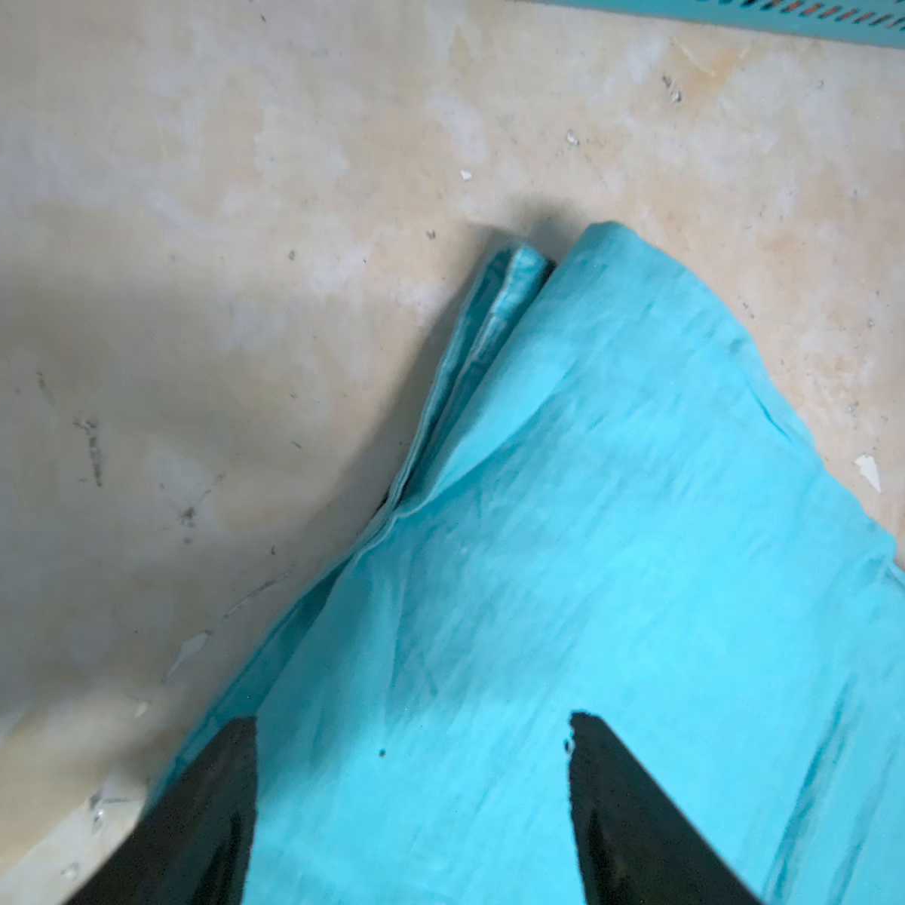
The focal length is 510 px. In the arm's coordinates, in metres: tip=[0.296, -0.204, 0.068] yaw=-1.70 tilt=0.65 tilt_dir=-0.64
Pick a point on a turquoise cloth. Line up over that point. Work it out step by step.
Turquoise cloth: at (620, 554)
Where the gripper would land: (379, 670)
Gap right in the picture ≈ 0.073 m
Gap up in the picture ≈ 0.026 m
Picture right, in the arm's axes = (cos(yaw), sin(yaw)) = (cos(-1.70), sin(-1.70)) = (-0.129, -0.992)
Picture up, in the arm's axes = (-sin(yaw), cos(yaw)) = (0.992, -0.129)
Move = gap right × picture right + gap up × picture up = 0.073 × (-0.129, -0.992) + 0.026 × (0.992, -0.129) = (0.016, -0.076) m
Goal = tip + move = (0.296, -0.204) + (0.016, -0.076) = (0.312, -0.280) m
Length of the move = √(0.016² + (-0.076)²) = 0.078 m
Lined up before moving (within 0.02 m)? 0.078 ≥ 0.02, so no
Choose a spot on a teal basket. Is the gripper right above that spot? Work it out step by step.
Teal basket: at (886, 32)
Where the gripper would land: (379, 670)
Gap right in the picture ≈ 0.237 m
Gap up in the picture ≈ 0.240 m
Picture right, in the arm's axes = (cos(yaw), sin(yaw)) = (cos(-1.70), sin(-1.70)) = (-0.129, -0.992)
Picture up, in the arm's axes = (-sin(yaw), cos(yaw)) = (0.992, -0.129)
Move = gap right × picture right + gap up × picture up = 0.237 × (-0.129, -0.992) + 0.240 × (0.992, -0.129) = (0.208, -0.266) m
Goal = tip + move = (0.296, -0.204) + (0.208, -0.266) = (0.504, -0.470) m
Length of the move = √(0.208² + (-0.266)²) = 0.338 m
Lined up (within 0.02 m)? 0.338 ≥ 0.02, so no
